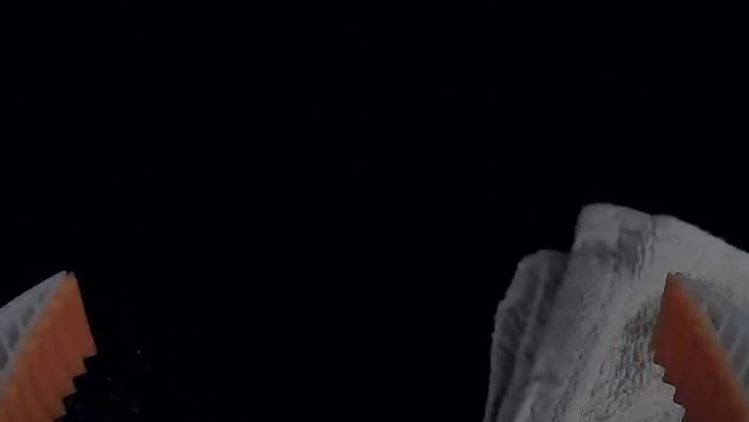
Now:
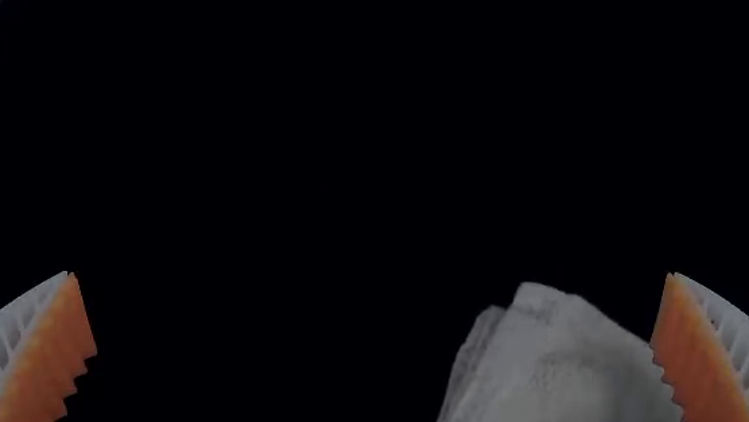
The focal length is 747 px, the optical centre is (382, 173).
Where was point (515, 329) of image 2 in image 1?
[586, 294]
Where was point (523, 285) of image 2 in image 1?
[583, 212]
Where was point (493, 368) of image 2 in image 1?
[562, 362]
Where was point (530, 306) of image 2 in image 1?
[600, 245]
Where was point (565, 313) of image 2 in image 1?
[658, 252]
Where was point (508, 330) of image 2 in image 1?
[577, 296]
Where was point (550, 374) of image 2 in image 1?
[643, 352]
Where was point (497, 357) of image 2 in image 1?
[566, 343]
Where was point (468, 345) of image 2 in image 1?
[513, 303]
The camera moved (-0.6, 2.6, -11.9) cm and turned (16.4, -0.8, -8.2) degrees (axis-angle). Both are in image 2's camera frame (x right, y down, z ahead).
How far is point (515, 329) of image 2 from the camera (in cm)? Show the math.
Match in image 1: (586, 294)
Lens distortion: too large to triangulate
Estimated depth ≈ 28.5 cm
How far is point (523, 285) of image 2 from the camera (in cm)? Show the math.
Match in image 1: (583, 212)
Lens distortion: too large to triangulate
Estimated depth ≈ 30.2 cm
